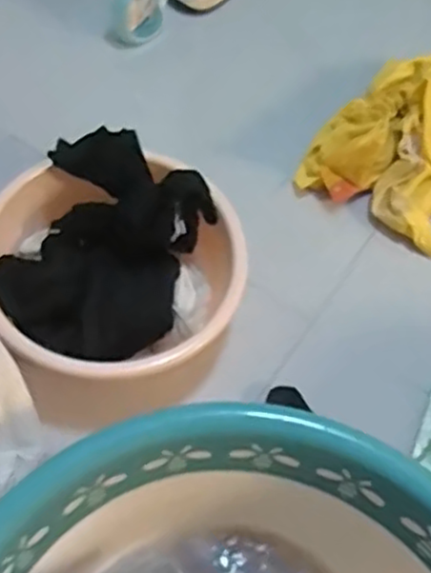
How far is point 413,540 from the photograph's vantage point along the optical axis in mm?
472

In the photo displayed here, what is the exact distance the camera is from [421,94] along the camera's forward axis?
41.97 inches

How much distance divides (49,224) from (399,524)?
1.997ft

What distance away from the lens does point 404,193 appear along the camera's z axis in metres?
1.03

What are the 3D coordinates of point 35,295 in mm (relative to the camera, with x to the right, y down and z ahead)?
(-213, 11, 833)

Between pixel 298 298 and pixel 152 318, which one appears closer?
pixel 152 318

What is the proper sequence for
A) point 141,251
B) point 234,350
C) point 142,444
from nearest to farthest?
point 142,444, point 141,251, point 234,350

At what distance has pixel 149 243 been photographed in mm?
827

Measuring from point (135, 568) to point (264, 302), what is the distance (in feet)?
1.71

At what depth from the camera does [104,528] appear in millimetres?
490

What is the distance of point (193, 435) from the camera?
0.46m

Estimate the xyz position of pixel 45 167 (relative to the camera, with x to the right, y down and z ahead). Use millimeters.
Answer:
(-219, -153, 897)

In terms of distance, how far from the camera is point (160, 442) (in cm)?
45.3

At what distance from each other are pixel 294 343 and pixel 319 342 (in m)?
0.05

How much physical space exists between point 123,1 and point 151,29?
0.269 feet

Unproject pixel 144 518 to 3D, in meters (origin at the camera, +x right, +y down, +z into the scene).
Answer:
(-0.051, 0.163, 0.510)

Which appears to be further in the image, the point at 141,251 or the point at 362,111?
the point at 362,111

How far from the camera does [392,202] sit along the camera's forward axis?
1022mm

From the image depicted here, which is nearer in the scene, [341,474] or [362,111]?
[341,474]

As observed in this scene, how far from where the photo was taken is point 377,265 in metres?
1.02

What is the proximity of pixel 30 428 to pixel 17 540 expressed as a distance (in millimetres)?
87

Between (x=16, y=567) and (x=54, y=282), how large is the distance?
1.439 ft

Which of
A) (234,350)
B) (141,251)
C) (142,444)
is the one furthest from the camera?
(234,350)
